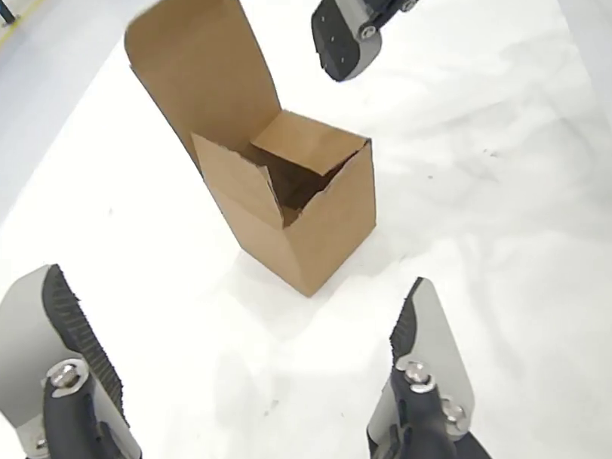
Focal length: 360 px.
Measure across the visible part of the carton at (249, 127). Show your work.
Real size ≈ 19.3 cm
Edge pixels: (150, 8), (352, 250)
Size in the image = √((352 − 150)² + (250 − 8)²) = 315 px
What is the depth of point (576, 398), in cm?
20.0
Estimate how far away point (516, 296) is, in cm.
23.6
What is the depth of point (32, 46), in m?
2.331
